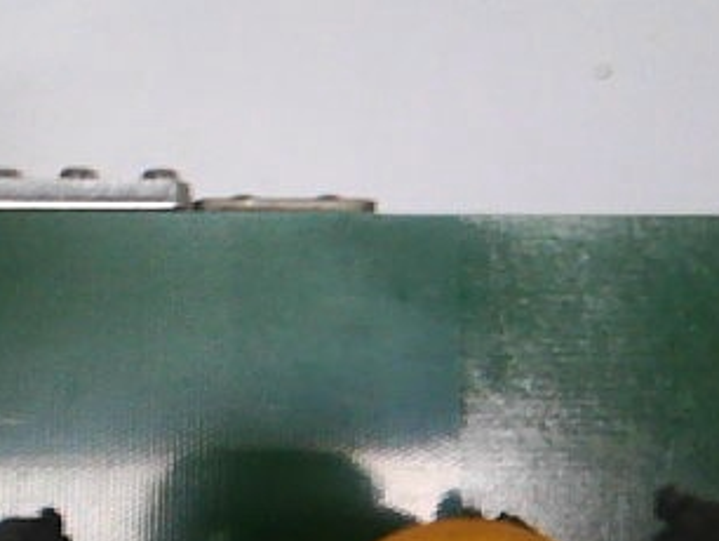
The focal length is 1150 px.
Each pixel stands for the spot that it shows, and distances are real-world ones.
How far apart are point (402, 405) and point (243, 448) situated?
29mm

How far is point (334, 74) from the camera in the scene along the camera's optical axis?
0.282 m

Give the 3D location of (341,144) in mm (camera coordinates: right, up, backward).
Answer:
(-4, 30, -278)

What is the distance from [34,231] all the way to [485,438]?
0.087m

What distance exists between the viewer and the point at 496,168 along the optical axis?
27.8 centimetres

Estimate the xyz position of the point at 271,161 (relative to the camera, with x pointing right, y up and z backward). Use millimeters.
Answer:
(-21, 26, -276)

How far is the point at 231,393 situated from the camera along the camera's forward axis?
19.9cm

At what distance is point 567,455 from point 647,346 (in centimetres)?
2.4

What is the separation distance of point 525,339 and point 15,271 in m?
0.090

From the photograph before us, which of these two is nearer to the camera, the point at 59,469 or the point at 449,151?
the point at 59,469

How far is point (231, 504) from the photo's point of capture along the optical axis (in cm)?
19.5

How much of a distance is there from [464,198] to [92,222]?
0.339 ft

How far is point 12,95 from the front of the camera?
0.906ft

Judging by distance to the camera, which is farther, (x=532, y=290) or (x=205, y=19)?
(x=205, y=19)

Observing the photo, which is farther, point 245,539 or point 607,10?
point 607,10

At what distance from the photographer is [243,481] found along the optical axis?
19.6 cm

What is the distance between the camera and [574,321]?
0.204 meters

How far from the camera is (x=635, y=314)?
205 millimetres

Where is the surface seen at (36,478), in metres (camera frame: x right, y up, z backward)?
(-0.055, -0.035, -0.195)

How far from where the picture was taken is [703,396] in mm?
203

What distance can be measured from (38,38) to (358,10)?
77 mm
